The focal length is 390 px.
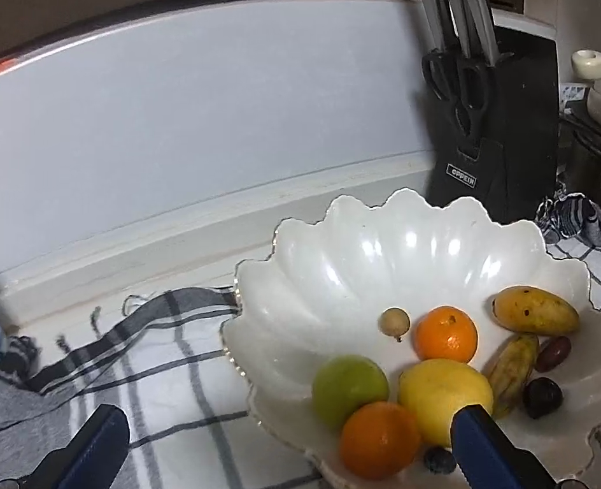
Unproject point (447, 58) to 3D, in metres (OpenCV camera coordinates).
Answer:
(0.138, -0.179, 0.322)

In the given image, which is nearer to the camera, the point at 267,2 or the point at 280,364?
the point at 280,364

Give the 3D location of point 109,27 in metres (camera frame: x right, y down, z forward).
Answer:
(-0.164, -0.198, 0.280)

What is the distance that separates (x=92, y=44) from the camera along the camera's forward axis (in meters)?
0.26

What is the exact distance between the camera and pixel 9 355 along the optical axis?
280 mm

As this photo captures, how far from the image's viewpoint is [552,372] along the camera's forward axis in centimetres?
24.3

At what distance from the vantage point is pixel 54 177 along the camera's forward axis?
306 mm

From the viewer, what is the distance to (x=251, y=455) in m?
0.23

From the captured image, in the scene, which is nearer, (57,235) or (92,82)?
(92,82)

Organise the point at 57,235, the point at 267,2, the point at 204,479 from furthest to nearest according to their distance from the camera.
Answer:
the point at 57,235 → the point at 267,2 → the point at 204,479

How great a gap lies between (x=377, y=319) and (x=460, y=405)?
129 mm

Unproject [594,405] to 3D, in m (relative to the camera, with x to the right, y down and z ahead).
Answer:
(0.192, 0.095, 0.184)

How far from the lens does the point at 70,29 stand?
279 mm

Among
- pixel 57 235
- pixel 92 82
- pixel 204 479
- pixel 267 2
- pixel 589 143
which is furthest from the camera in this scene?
pixel 589 143

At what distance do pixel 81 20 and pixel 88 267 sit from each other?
24.5 cm

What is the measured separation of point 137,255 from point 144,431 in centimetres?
18.1

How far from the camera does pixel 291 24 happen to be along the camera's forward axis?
0.32 metres

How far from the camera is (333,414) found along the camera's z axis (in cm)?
21.7

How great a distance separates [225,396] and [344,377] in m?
0.10

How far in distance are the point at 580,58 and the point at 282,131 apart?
12.14 inches

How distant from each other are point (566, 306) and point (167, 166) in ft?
1.18

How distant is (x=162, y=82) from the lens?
308 millimetres

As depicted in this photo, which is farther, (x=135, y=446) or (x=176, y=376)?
(x=176, y=376)
